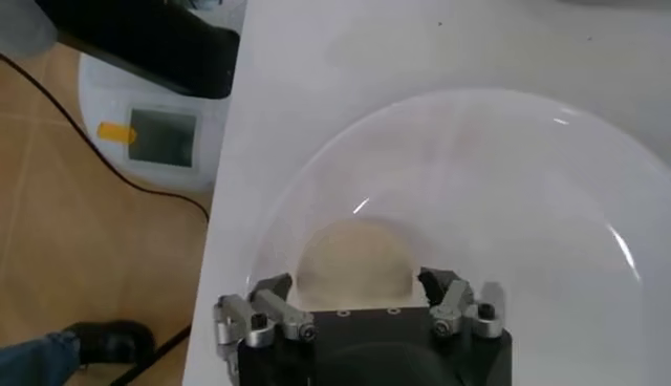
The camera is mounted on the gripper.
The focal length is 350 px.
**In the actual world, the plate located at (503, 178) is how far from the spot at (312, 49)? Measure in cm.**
about 17.4 cm

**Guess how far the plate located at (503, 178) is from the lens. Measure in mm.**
about 246 mm

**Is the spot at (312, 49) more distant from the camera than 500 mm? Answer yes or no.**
no

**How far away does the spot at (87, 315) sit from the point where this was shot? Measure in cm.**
about 102.0 cm

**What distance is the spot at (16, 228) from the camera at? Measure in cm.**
about 105.9 cm

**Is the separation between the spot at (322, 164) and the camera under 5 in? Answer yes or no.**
no

